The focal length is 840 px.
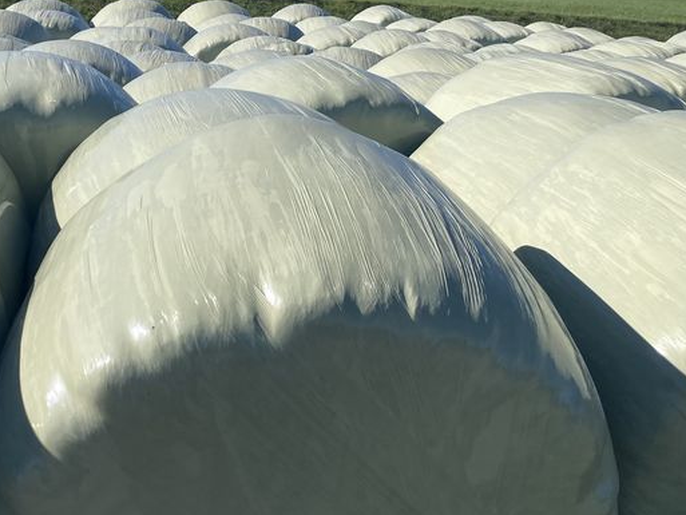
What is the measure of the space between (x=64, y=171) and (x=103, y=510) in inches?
57.0

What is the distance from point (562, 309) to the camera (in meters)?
1.95

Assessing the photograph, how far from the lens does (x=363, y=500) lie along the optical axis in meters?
1.51

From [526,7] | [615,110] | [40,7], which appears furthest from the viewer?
[526,7]

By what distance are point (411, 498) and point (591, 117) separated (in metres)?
1.54

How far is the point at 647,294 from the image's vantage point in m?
1.85

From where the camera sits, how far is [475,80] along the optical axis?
4173 millimetres

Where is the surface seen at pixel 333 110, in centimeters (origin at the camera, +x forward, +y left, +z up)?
(332, 4, 59)

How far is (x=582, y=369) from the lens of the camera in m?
1.58

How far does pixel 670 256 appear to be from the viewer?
73.0 inches

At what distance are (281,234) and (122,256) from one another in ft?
0.96

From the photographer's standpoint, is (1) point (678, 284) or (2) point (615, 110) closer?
(1) point (678, 284)

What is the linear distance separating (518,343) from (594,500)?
1.20 feet

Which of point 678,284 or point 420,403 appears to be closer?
point 420,403

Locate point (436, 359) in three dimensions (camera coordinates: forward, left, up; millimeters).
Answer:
(1428, -149, -165)

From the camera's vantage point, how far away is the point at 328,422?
1444 millimetres

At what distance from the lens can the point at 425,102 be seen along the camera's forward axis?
14.9 ft

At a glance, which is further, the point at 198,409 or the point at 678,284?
the point at 678,284

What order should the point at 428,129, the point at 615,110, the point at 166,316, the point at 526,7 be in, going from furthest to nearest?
the point at 526,7 > the point at 428,129 > the point at 615,110 > the point at 166,316

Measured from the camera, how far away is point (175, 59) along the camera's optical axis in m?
6.83

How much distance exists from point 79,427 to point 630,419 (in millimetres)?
1089

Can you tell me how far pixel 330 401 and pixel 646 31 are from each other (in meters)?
24.1

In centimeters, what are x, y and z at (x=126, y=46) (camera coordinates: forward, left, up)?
(736, 197, 193)
